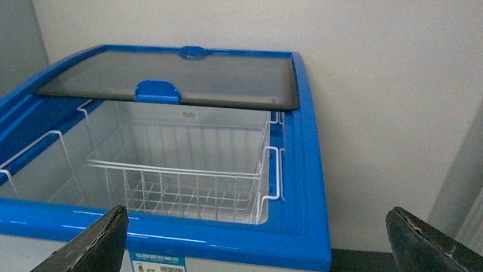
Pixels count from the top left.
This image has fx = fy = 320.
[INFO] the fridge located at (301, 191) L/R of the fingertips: Right
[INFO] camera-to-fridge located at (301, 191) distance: 15.1 inches
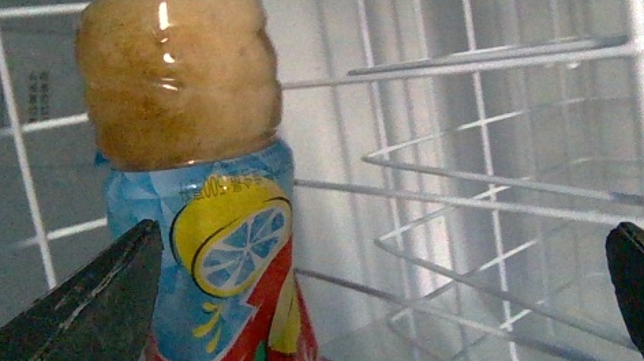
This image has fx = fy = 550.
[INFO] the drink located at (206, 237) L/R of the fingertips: Left
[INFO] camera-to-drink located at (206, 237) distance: 5.8 inches
